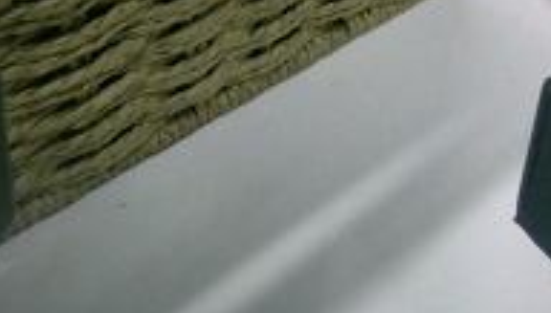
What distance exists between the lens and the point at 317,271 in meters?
0.146

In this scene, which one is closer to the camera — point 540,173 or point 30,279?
point 540,173

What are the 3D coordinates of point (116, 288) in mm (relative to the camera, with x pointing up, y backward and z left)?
(-29, -138, 36)

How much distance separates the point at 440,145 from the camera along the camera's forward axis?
6.71 inches

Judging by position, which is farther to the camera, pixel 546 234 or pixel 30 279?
pixel 30 279

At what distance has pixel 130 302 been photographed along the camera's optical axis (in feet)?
0.450

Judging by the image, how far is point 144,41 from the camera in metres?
0.126

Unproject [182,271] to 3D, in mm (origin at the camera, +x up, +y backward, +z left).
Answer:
(-26, -142, 22)

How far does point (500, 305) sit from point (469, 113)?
2.21 inches

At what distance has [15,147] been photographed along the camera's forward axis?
0.121 metres

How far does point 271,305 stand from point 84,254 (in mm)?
44

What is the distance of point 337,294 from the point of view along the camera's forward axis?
143 mm

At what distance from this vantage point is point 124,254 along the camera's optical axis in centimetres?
14.4

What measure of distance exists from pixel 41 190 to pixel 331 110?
8.0 centimetres

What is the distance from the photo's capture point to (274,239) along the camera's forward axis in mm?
150

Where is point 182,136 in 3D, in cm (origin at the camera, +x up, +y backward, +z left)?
(0.5, -16.1, 2.4)

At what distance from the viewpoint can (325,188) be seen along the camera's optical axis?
0.522 feet

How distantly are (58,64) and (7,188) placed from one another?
0.031 meters

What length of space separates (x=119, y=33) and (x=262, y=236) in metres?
0.060

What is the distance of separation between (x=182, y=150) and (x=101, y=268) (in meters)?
0.037

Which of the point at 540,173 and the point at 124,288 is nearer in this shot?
the point at 540,173
